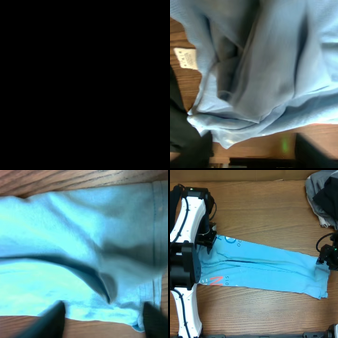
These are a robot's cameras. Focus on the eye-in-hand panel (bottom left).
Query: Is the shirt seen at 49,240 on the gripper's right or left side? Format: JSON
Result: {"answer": "left"}
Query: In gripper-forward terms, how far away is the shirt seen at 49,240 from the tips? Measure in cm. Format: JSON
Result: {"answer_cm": 9.0}
